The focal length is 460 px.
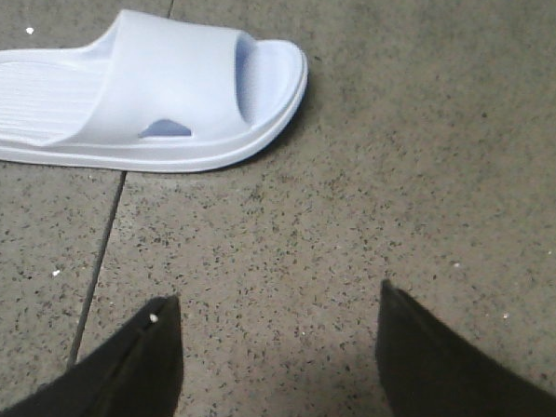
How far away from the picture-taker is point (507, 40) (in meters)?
0.357

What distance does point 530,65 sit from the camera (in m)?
0.342

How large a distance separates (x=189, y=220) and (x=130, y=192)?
4.4cm

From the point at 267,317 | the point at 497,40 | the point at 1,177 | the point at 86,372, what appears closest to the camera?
the point at 86,372

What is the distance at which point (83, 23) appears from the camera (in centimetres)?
37.2

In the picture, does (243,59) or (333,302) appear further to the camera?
(243,59)

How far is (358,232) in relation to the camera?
269 millimetres

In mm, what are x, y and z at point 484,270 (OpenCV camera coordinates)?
(114, 34, 257)

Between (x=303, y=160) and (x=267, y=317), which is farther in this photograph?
(x=303, y=160)

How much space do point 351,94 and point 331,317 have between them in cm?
16.5

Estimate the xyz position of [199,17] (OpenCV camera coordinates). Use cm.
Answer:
(-6.4, -15.7, 37.6)

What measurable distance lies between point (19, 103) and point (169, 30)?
109 millimetres

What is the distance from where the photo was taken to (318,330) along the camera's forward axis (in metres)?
0.239

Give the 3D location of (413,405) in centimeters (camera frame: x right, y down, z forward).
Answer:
(2.7, 3.9, 9.3)

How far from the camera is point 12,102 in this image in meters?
0.294

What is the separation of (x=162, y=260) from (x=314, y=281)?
0.285 feet

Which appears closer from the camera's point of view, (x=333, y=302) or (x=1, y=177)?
(x=333, y=302)

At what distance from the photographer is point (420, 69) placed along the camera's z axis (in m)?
0.341

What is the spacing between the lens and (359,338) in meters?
0.237

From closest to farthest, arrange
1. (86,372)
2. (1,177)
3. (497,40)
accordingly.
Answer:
(86,372), (1,177), (497,40)

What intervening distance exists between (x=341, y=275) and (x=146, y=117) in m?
0.145

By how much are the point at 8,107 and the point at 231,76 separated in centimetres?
14.5

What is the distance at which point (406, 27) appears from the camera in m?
0.367
